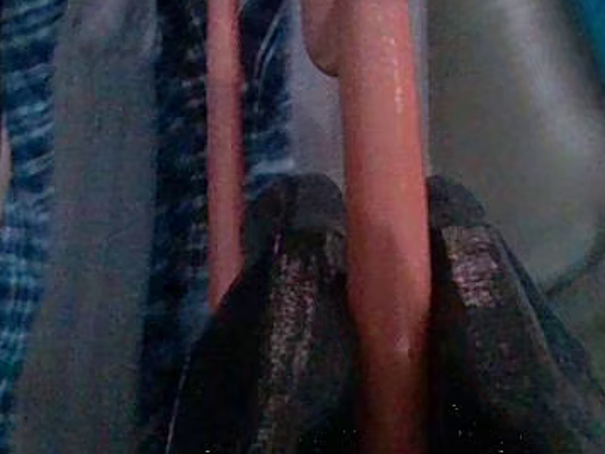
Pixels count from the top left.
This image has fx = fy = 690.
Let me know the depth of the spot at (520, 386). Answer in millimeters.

The spot at (520, 386) sits 58 mm from the camera.

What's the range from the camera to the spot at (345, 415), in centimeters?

The spot at (345, 415) appears at a camera distance of 6 cm.

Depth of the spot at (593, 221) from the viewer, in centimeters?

The spot at (593, 221) sits 63 cm from the camera.

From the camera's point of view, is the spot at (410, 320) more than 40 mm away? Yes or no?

Yes

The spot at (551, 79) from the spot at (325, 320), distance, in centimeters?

The distance of the spot at (551, 79) from the spot at (325, 320) is about 75 cm.

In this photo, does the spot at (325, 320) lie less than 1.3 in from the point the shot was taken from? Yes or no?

No

